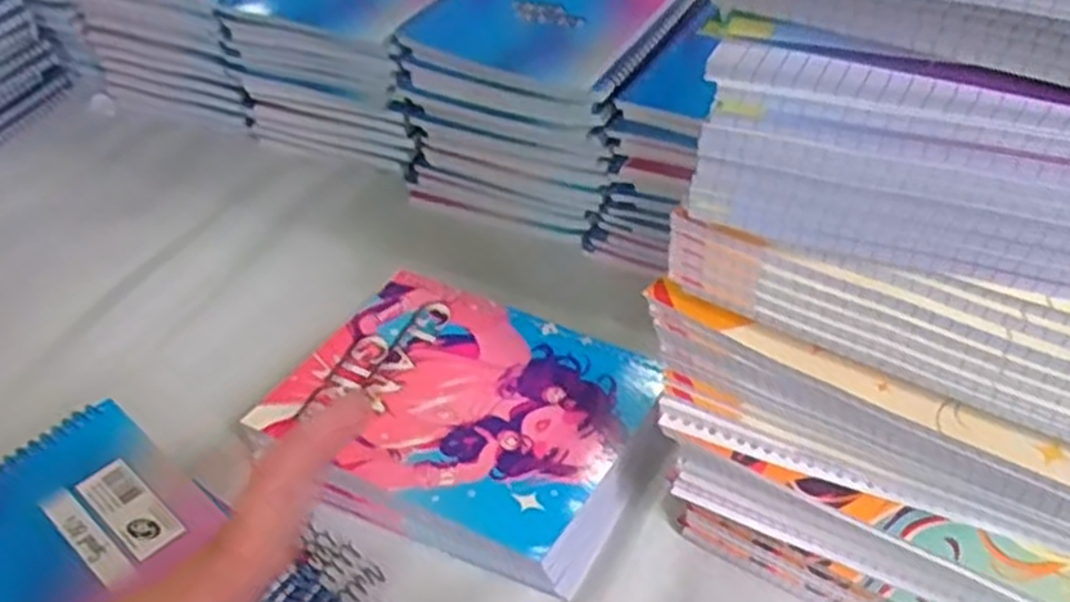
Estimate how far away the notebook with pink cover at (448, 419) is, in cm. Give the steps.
Endpoints: (285, 377), (623, 510)
True span ≈ 20.7 cm
Span in the image = √((623 - 285)² + (510 - 377)²) = 363 px
Focal length ≈ 930 px
Distance = focal length · true span / span in the image = 930 · 20.7 / 363 = 53.0 cm
